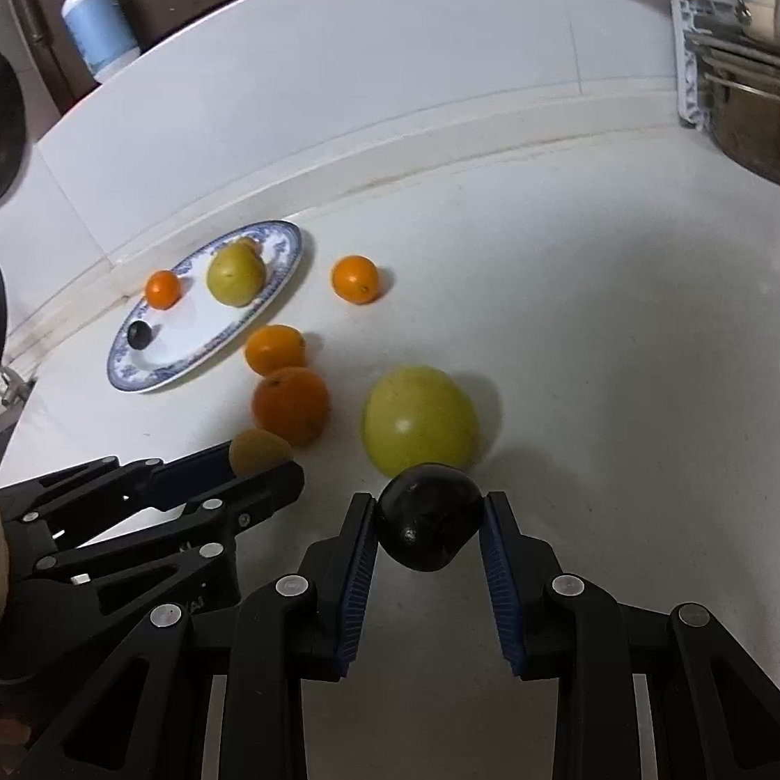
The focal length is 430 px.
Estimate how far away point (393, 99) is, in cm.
35.2
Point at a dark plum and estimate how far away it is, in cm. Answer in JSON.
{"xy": [430, 527], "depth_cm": 10.6}
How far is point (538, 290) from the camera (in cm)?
24.4
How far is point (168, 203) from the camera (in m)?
0.381
